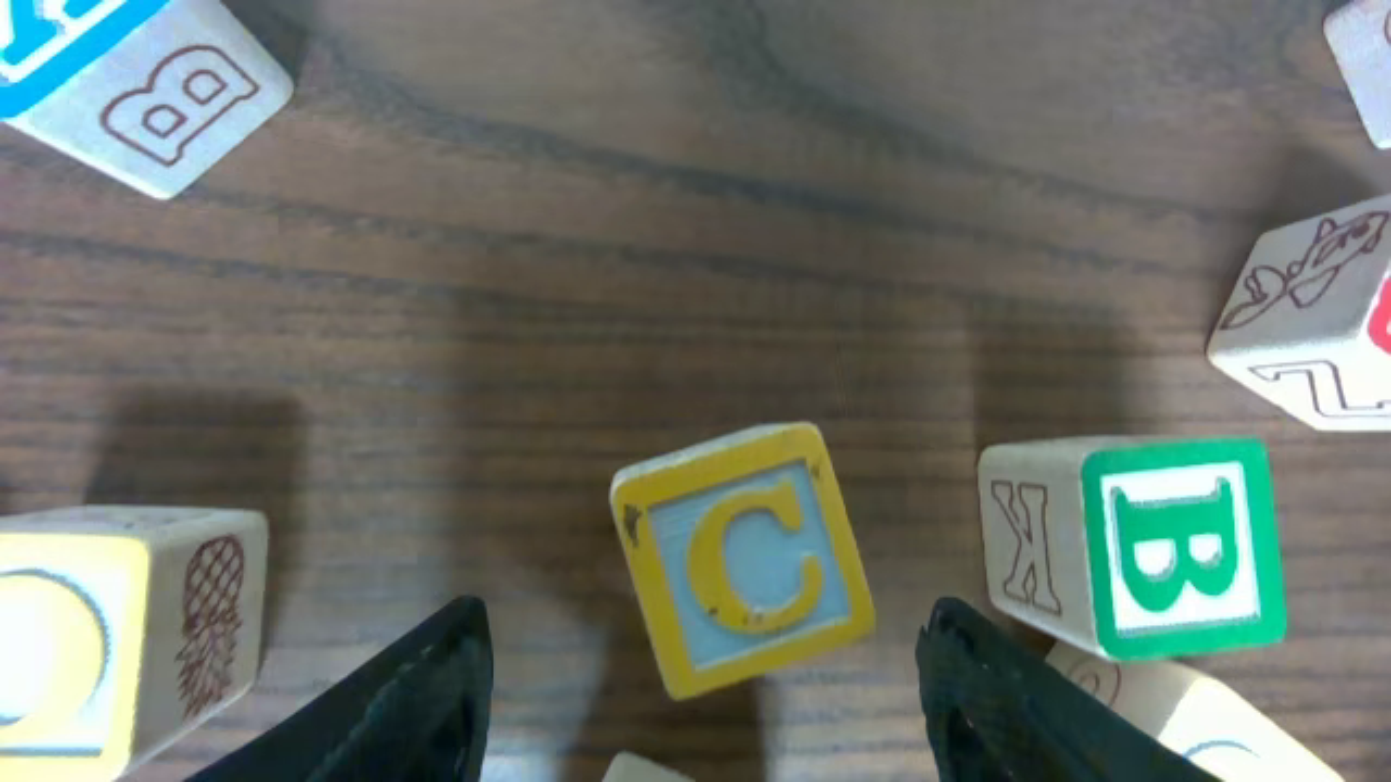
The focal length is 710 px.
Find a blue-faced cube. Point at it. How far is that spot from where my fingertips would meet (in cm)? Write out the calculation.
Where the fingertips would meet: pixel (693, 642), depth ~ 9.5 cm
Blue-faced cube: pixel (731, 522), depth ~ 9.2 cm
Ahead = object depth - fingertip depth = 9.2 - 9.5 = -0.3 cm
Right of the fingertips ~ 0.5 cm
Down from the fingertips ~ -1.7 cm
Total distance = sqrt(ahead**2 + right**2 + down**2) = sqrt((-0.3)**2 + 0.5**2 + (-1.7)**2) = 1.8 cm
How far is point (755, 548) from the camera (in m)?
0.092
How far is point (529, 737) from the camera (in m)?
0.118
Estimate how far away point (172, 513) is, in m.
0.105
